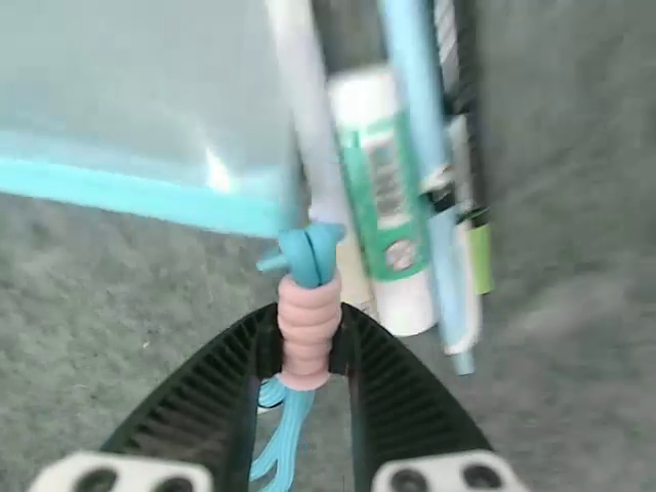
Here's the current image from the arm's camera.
the point at (55, 253) distance to camera = 16.0 cm.
estimated 3D distance, the glue stick at (384, 205) to the point at (604, 94) = 7.3 cm.
the point at (28, 182) / the point at (109, 363) distance = 7.3 cm.
the glue stick at (384, 205) distance to camera = 13.6 cm.
depth of the point at (109, 363) = 17.9 cm.
